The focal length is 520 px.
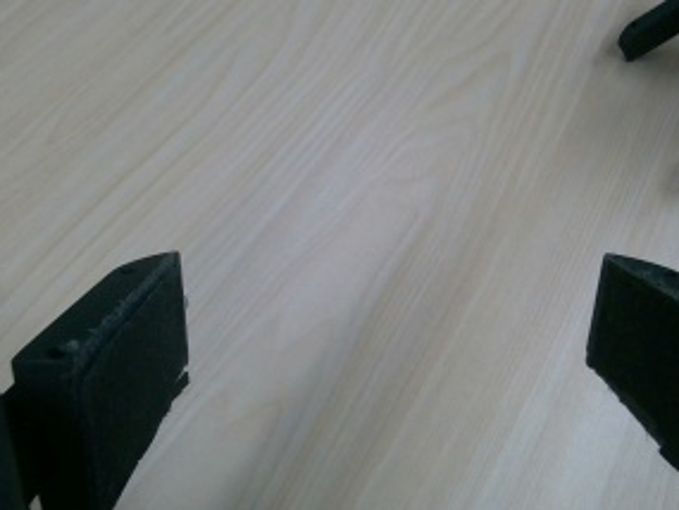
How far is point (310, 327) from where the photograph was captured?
234mm

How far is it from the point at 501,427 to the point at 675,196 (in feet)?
0.51

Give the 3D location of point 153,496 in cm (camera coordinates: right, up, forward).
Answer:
(-7.3, -9.5, 20.4)

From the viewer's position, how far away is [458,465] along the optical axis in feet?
0.69

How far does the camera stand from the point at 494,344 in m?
0.23

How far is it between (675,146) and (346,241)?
0.626 feet

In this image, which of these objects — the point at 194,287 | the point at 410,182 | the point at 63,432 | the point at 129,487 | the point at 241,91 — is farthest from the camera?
the point at 241,91

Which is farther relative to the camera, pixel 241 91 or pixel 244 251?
pixel 241 91

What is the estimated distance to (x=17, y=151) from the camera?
10.88 inches

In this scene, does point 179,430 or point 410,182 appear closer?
point 179,430

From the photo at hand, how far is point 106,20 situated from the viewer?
12.62 inches

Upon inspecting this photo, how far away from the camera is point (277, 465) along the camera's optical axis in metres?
0.21

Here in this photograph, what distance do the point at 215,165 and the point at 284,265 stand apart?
70 mm

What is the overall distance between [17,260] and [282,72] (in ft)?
0.56

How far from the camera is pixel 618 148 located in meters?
0.28

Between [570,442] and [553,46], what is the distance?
23.2 centimetres

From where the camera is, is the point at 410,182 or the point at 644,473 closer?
the point at 644,473

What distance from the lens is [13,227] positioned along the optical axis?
0.26 metres

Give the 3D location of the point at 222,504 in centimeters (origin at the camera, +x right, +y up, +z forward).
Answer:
(-4.6, -9.7, 20.3)

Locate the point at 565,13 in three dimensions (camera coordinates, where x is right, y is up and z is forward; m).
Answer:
(0.145, 0.155, 0.327)

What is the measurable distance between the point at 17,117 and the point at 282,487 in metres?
0.24

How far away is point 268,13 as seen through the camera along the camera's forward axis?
32.4cm

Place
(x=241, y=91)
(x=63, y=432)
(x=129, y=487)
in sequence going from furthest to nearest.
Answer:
1. (x=241, y=91)
2. (x=129, y=487)
3. (x=63, y=432)
